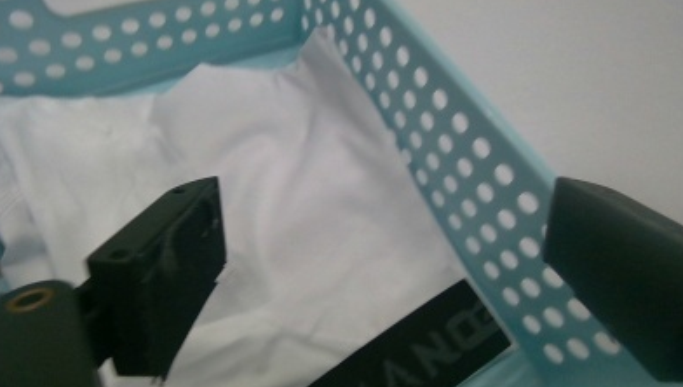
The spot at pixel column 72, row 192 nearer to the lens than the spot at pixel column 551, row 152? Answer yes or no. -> Yes
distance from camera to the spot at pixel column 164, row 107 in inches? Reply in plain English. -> The camera is 8.7 inches from the spot at pixel column 164, row 107.
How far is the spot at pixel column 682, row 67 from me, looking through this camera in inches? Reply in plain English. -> The depth is 13.1 inches.
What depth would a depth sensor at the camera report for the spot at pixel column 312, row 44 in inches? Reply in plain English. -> It's about 9.5 inches away.
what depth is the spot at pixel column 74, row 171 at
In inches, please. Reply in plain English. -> The spot at pixel column 74, row 171 sits about 7.3 inches away.
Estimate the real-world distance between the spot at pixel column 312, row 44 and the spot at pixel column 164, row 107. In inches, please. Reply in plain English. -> I'd say 3.9 inches.
